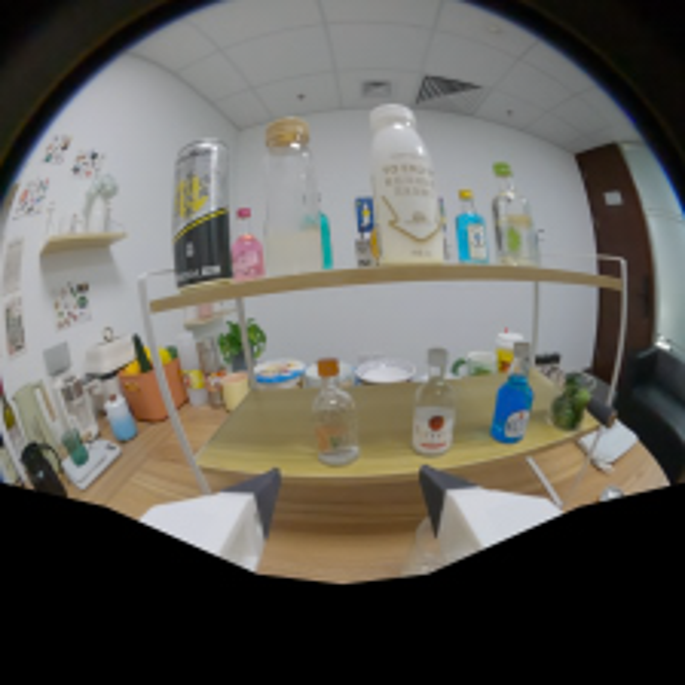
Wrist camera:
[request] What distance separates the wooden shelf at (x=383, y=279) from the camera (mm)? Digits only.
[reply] 169
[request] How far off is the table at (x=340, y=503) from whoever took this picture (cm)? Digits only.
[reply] 35.7
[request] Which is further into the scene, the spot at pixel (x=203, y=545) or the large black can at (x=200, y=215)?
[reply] large black can at (x=200, y=215)
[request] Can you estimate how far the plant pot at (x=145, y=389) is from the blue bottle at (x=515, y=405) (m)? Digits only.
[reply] 0.771
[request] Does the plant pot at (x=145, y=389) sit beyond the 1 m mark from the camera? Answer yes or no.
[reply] No.
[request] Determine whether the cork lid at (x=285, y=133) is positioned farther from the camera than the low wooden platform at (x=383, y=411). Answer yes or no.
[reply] No.
